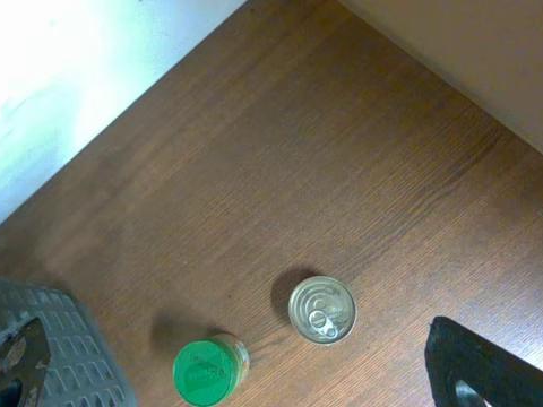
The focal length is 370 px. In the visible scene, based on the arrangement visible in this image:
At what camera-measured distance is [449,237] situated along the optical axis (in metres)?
0.451

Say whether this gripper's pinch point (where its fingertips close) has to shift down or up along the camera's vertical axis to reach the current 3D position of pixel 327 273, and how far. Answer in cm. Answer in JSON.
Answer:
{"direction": "down", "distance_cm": 5.2}

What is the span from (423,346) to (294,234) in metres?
0.193

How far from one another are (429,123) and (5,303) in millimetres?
532

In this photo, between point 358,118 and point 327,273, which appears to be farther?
point 358,118

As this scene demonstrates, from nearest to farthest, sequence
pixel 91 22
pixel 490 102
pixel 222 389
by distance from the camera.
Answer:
pixel 222 389 < pixel 91 22 < pixel 490 102

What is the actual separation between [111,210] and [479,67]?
0.514 metres

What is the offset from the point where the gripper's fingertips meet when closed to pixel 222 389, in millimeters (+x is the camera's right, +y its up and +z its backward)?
(-42, -156, -276)

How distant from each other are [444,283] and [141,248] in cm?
39.0

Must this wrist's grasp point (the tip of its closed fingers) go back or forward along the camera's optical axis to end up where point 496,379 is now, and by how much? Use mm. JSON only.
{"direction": "back", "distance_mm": 21}

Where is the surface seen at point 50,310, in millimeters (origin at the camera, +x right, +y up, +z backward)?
(-264, -128, -416)

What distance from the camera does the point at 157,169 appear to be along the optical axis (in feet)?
1.760

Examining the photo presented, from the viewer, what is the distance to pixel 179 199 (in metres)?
0.519

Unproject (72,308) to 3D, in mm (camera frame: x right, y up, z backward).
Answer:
(-268, -142, -473)

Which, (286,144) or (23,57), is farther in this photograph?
(286,144)

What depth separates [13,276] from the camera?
0.532 meters

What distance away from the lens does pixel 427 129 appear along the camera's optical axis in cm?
48.6

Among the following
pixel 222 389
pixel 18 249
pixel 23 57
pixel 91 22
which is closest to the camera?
pixel 222 389

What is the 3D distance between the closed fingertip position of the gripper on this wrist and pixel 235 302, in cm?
39.0

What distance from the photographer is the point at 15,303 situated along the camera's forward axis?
1.195ft

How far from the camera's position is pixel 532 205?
44.6 centimetres

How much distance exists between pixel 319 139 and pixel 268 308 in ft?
0.765

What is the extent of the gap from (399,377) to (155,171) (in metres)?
0.415

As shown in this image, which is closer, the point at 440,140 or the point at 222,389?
the point at 222,389

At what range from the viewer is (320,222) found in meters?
0.479

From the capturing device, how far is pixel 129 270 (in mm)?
505

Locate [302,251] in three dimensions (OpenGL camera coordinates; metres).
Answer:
(0.038, -0.061, -0.474)
